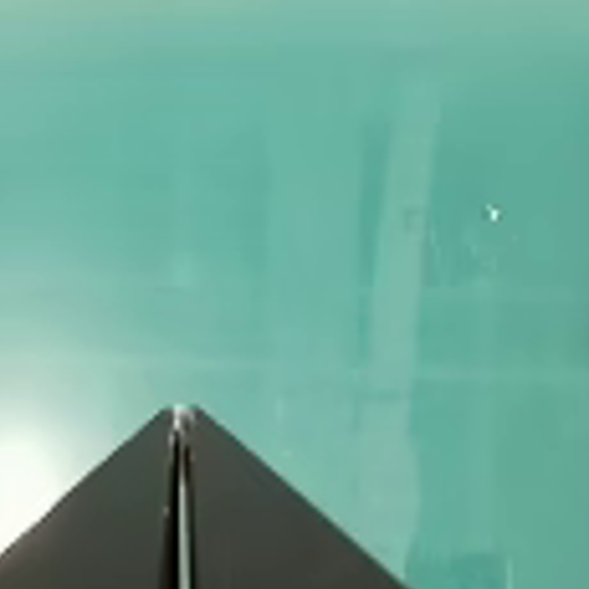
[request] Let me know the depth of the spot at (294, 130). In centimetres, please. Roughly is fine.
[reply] About 51 cm
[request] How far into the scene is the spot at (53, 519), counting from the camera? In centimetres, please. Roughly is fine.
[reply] About 13 cm
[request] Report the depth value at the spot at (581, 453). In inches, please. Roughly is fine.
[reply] About 18 in
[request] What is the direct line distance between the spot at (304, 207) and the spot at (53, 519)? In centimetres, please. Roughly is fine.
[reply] About 38 cm
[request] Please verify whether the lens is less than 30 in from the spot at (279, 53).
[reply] Yep
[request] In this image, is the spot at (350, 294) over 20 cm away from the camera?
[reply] Yep
